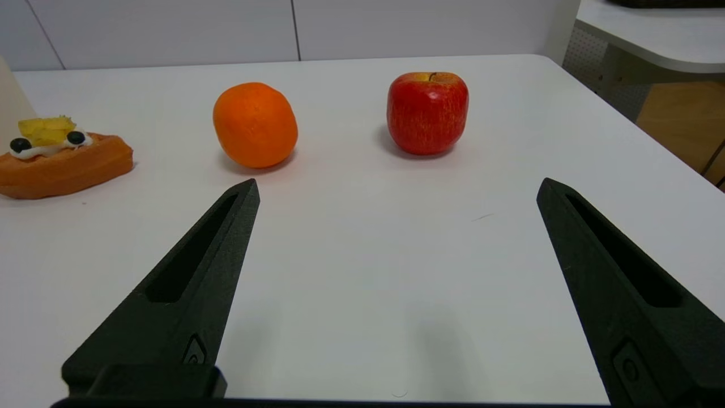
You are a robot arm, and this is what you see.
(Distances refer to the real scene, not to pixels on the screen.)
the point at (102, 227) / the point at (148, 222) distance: 1.4 inches.
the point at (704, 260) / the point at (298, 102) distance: 16.6 inches.
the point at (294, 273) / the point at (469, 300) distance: 4.5 inches.
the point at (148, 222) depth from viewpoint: 11.5 inches.
